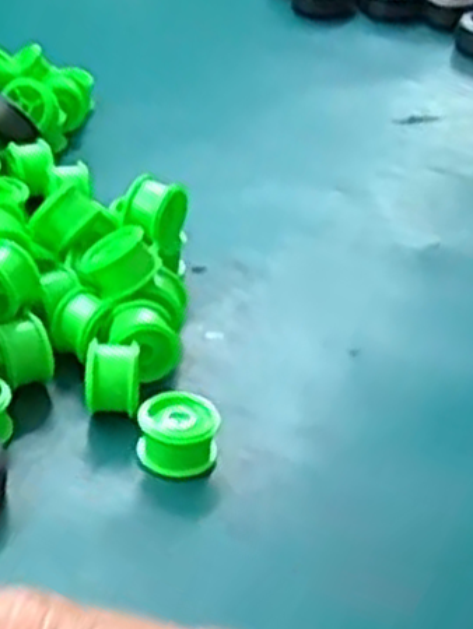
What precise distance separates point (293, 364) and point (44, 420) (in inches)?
5.10

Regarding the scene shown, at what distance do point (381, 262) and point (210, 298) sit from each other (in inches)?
4.06

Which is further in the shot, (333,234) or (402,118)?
(402,118)

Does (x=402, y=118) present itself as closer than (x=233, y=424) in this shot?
No

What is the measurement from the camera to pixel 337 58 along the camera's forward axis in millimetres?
921

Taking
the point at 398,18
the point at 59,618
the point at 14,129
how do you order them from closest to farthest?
1. the point at 59,618
2. the point at 14,129
3. the point at 398,18

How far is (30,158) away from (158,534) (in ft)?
0.94

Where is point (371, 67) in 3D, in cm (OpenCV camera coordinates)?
(10.7, -19.6, 91.1)

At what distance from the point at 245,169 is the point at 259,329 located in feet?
0.59

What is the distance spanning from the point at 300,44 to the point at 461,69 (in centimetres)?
13.4

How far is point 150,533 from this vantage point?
17.43 inches

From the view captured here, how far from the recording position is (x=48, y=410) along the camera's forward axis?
496 mm

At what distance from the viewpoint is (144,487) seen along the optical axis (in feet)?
1.49

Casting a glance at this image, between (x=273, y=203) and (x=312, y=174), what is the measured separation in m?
0.06

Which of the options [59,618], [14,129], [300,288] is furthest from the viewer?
[14,129]

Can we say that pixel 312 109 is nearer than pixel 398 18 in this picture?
Yes

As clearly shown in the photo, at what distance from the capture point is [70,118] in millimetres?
738

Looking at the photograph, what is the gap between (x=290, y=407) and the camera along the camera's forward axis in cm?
51.7

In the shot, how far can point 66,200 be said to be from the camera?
1.804ft

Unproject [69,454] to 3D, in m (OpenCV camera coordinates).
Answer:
(-0.073, 0.061, 0.470)

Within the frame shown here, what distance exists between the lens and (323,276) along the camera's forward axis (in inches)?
23.19

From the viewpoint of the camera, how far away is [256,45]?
37.31 inches

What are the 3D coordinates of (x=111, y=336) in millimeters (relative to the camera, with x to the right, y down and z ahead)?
(-58, 10, 503)
